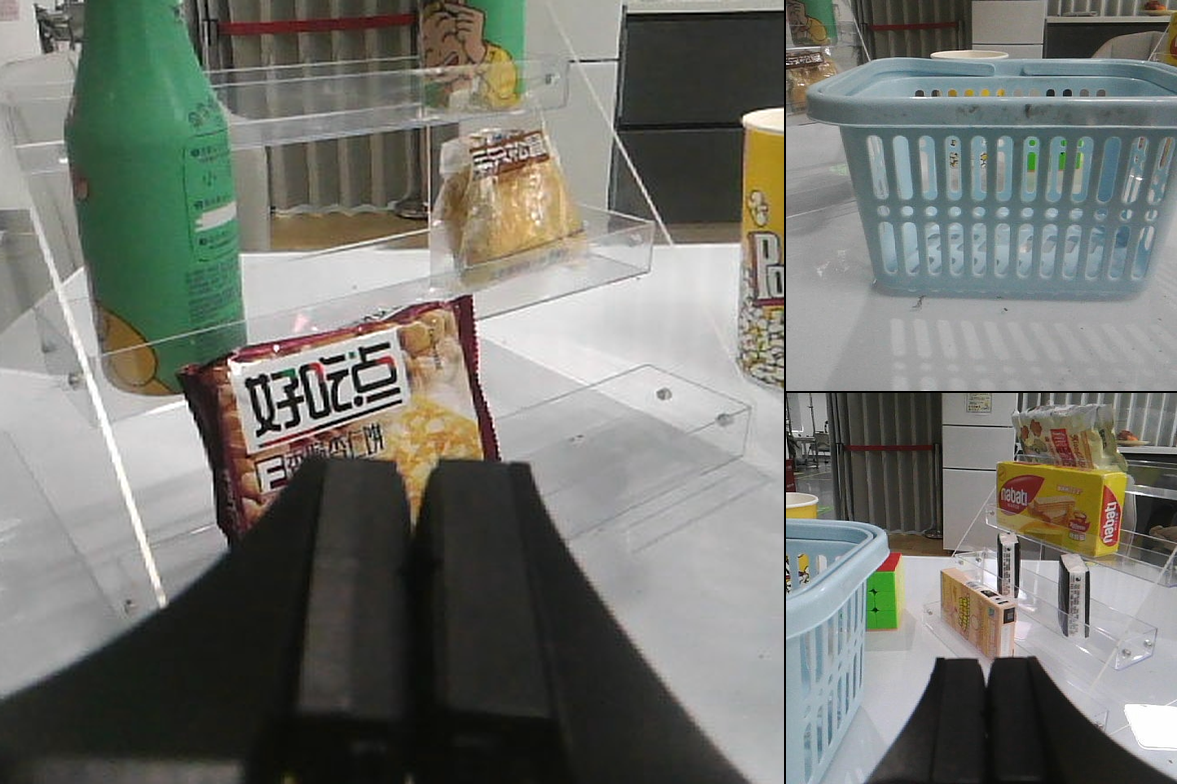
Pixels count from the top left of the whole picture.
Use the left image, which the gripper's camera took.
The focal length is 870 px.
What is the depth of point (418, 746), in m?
0.071
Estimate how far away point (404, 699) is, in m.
0.073
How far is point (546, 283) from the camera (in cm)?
49.6
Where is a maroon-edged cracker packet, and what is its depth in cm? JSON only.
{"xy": [353, 407], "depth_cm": 37.3}
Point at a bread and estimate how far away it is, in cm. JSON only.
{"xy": [504, 198], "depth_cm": 47.7}
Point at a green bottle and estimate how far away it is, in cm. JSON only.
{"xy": [159, 183], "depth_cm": 34.9}
